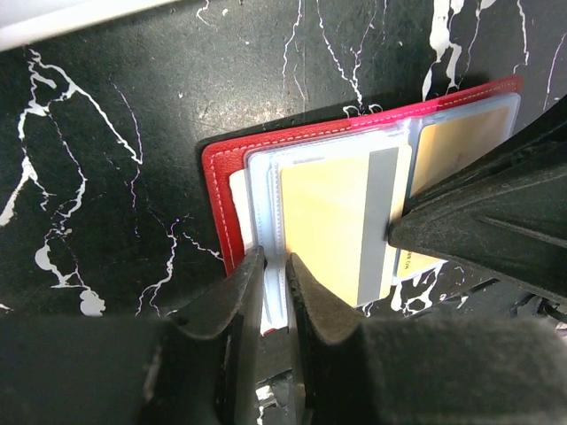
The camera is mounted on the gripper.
(1) Can you see whether the point at (358, 165) or the point at (458, 392) is farther from the camera?
Solution: the point at (358, 165)
(2) Which is the more faraway one, the point at (304, 87) or the point at (48, 44)?
Solution: the point at (304, 87)
(3) What's the distance from my viewpoint to the point at (447, 115)? I need it in cm.
Solution: 15.4 cm
(4) Taking depth into account, what's the distance between the point at (358, 165) and the point at (48, 44)? I need it in cm.
Solution: 11.1 cm
